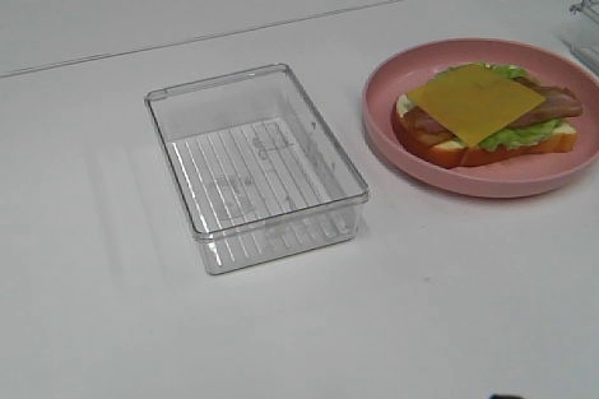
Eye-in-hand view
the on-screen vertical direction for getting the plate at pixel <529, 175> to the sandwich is up
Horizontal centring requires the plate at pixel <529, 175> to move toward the left.
